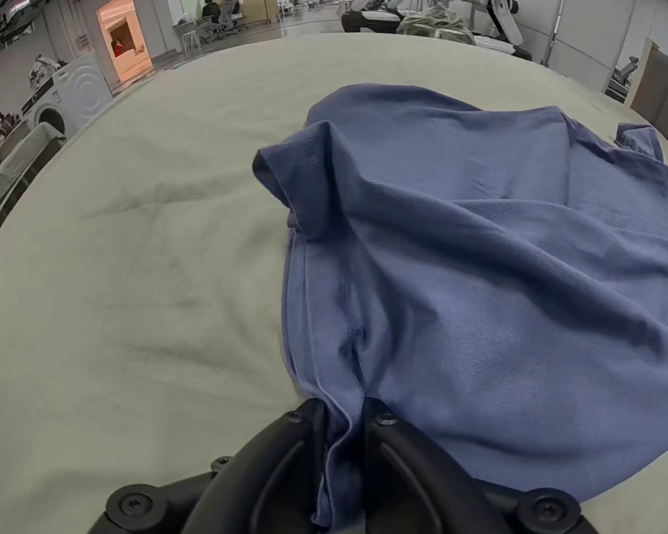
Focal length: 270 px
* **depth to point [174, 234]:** 0.15 m
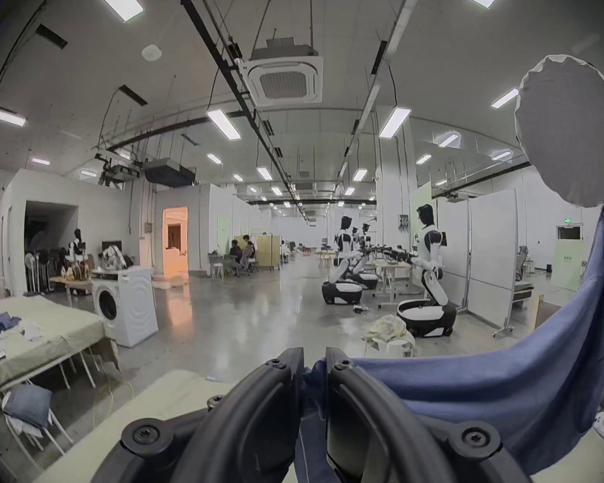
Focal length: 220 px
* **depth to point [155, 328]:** 2.18 m
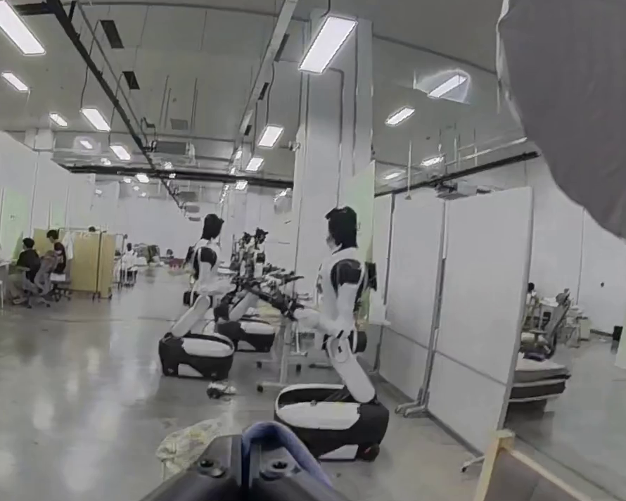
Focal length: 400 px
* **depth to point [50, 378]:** 2.89 m
